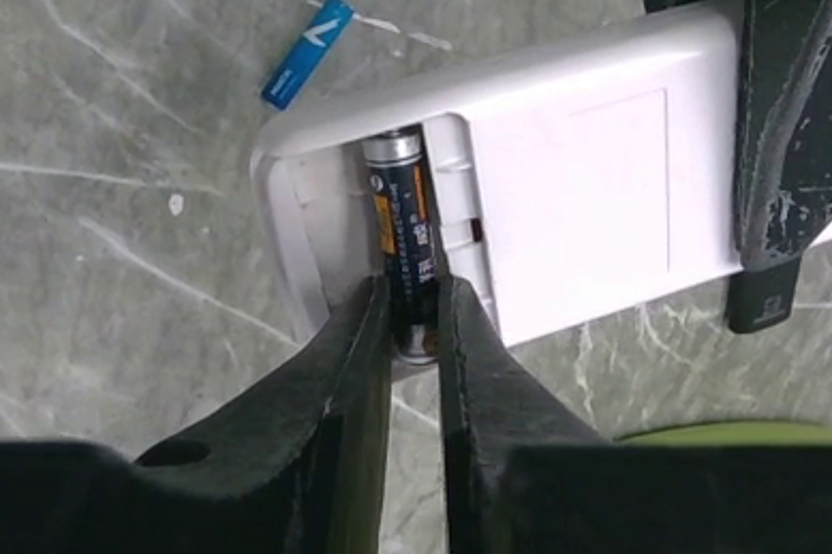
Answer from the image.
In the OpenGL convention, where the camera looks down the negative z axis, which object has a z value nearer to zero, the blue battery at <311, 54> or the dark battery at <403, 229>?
The dark battery.
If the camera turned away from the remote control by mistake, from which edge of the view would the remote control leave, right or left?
Right.
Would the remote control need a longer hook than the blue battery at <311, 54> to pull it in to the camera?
No.
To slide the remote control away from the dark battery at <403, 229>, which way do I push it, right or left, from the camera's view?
Right.
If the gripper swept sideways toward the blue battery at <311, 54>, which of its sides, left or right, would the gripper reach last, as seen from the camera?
Left.
